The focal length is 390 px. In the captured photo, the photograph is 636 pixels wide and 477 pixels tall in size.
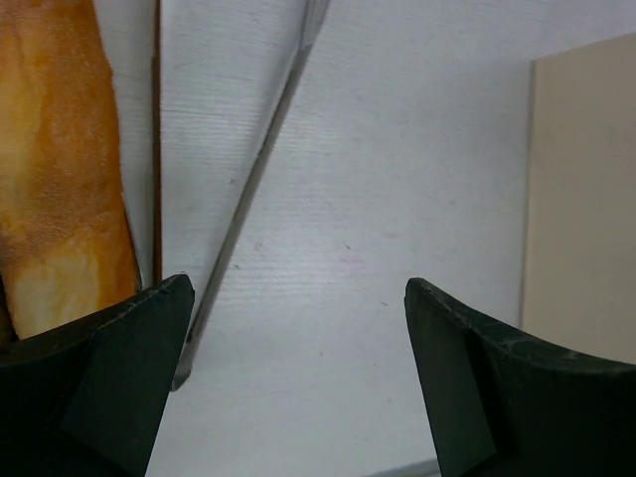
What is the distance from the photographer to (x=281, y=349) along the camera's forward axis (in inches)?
11.06

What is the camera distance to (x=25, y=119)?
15.9 cm

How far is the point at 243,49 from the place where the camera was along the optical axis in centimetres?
23.4

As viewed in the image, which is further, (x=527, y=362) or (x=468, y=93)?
(x=468, y=93)

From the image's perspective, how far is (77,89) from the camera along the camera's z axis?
0.17 meters

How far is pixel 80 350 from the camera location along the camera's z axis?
0.08 metres

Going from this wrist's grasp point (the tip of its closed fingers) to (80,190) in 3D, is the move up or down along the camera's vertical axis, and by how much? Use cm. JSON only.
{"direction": "up", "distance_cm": 4.0}

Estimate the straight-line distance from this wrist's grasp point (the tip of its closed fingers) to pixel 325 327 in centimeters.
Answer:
14.9

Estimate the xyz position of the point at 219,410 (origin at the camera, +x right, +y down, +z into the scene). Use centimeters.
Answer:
(-6.4, 11.9, 27.3)

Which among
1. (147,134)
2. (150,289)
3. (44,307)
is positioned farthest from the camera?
(147,134)

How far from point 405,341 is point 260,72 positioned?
0.23 meters

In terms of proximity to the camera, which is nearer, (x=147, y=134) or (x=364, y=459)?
(x=147, y=134)

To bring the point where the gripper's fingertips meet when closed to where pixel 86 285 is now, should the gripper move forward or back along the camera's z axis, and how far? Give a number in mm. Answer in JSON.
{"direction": "forward", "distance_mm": 33}

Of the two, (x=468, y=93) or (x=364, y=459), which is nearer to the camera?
(x=468, y=93)

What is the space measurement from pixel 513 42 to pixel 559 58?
0.04 meters

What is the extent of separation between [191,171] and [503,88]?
0.25 m

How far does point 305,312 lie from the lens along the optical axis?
282mm

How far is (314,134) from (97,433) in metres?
0.21

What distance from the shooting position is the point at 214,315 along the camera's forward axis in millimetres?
258

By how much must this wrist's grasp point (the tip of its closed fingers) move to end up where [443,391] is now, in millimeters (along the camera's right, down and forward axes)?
(42, 24, -43)

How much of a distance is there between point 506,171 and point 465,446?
28.5 cm

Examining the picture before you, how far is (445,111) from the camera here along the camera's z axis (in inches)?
11.49

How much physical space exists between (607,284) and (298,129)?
251 mm

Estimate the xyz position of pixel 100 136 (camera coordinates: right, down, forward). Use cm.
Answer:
(-9.7, -4.9, 17.8)

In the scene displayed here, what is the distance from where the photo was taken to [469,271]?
330 mm

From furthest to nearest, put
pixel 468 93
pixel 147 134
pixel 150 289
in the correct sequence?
pixel 468 93, pixel 147 134, pixel 150 289

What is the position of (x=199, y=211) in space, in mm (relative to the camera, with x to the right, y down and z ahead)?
(-69, -19, 243)
